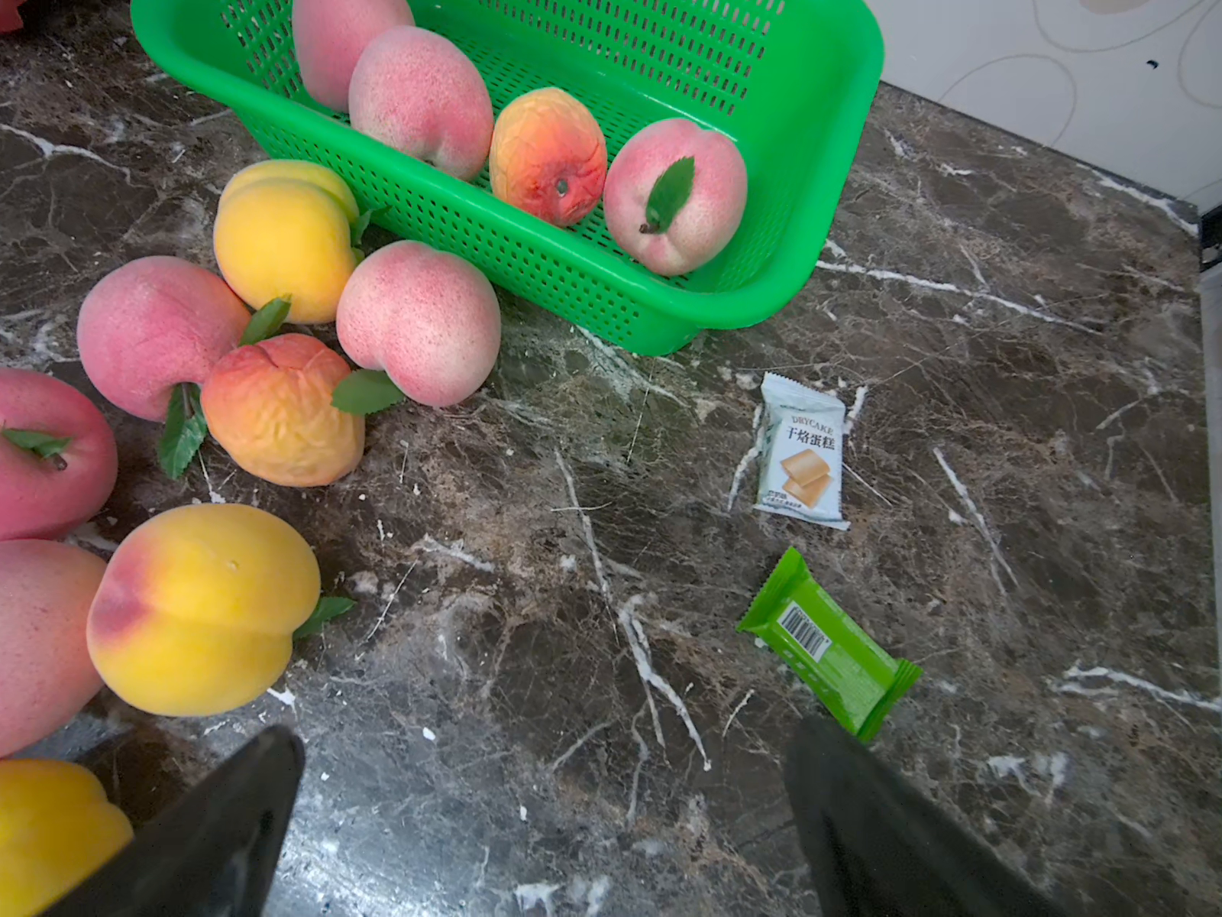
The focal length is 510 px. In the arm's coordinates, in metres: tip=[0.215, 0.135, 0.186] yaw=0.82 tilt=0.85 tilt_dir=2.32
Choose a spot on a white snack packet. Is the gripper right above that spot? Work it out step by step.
White snack packet: at (803, 415)
Going straight down, the gripper lands at: (521, 701)
Error right in the image ≈ 0.163 m
Error up in the image ≈ 0.148 m
Image right, in the arm's axes = (cos(yaw), sin(yaw)) = (cos(0.82), sin(0.82)) = (0.682, 0.731)
Image up, in the arm's axes = (-sin(yaw), cos(yaw)) = (-0.731, 0.682)
Move = error right * image right + error up * image up = 0.163 * (0.682, 0.731) + 0.148 * (-0.731, 0.682) = (0.003, 0.220) m
Target = tip + move = (0.215, 0.135) + (0.003, 0.220) = (0.218, 0.355) m
Distance to move = sqrt(0.003^2 + 0.220^2) = 0.220 m
Lined up (within 0.02 m)? 0.220 >= 0.02, so no
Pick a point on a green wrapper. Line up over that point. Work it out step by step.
Green wrapper: at (803, 625)
Going straight down, the gripper lands at: (521, 701)
Error right in the image ≈ 0.145 m
Error up in the image ≈ 0.035 m
Image right, in the arm's axes = (cos(yaw), sin(yaw)) = (cos(0.82), sin(0.82)) = (0.682, 0.731)
Image up, in the arm's axes = (-sin(yaw), cos(yaw)) = (-0.731, 0.682)
Move = error right * image right + error up * image up = 0.145 * (0.682, 0.731) + 0.035 * (-0.731, 0.682) = (0.073, 0.130) m
Target = tip + move = (0.215, 0.135) + (0.073, 0.130) = (0.288, 0.265) m
Distance to move = sqrt(0.073^2 + 0.130^2) = 0.149 m
Lined up already (within 0.02 m)? 0.149 >= 0.02, so no
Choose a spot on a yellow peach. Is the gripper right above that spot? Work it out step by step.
Yellow peach: at (212, 584)
Going straight down, the gripper lands at: (521, 701)
Error right in the image ≈ -0.122 m
Error up in the image ≈ 0.040 m
Image right, in the arm's axes = (cos(yaw), sin(yaw)) = (cos(0.82), sin(0.82)) = (0.682, 0.731)
Image up, in the arm's axes = (-sin(yaw), cos(yaw)) = (-0.731, 0.682)
Move = error right * image right + error up * image up = -0.122 * (0.682, 0.731) + 0.040 * (-0.731, 0.682) = (-0.112, -0.062) m
Target = tip + move = (0.215, 0.135) + (-0.112, -0.062) = (0.103, 0.073) m
Distance to move = sqrt((-0.112)^2 + (-0.062)^2) = 0.128 m
Lined up (within 0.02 m)? 0.128 >= 0.02, so no
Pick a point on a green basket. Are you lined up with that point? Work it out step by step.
Green basket: at (767, 71)
Going straight down, the gripper lands at: (521, 701)
Error right in the image ≈ 0.155 m
Error up in the image ≈ 0.372 m
Image right, in the arm's axes = (cos(yaw), sin(yaw)) = (cos(0.82), sin(0.82)) = (0.682, 0.731)
Image up, in the arm's axes = (-sin(yaw), cos(yaw)) = (-0.731, 0.682)
Move = error right * image right + error up * image up = 0.155 * (0.682, 0.731) + 0.372 * (-0.731, 0.682) = (-0.166, 0.367) m
Target = tip + move = (0.215, 0.135) + (-0.166, 0.367) = (0.049, 0.502) m
Distance to move = sqrt((-0.166)^2 + 0.367^2) = 0.403 m
Lined up (within 0.02 m)? 0.403 >= 0.02, so no
